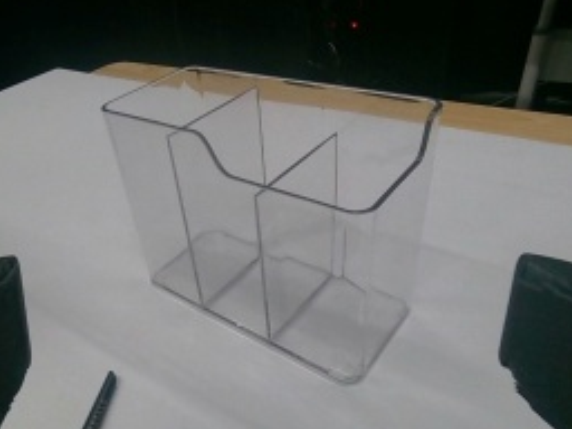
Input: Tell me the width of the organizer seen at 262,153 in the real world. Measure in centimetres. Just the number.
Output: 13
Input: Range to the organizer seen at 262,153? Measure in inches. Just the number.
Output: 9
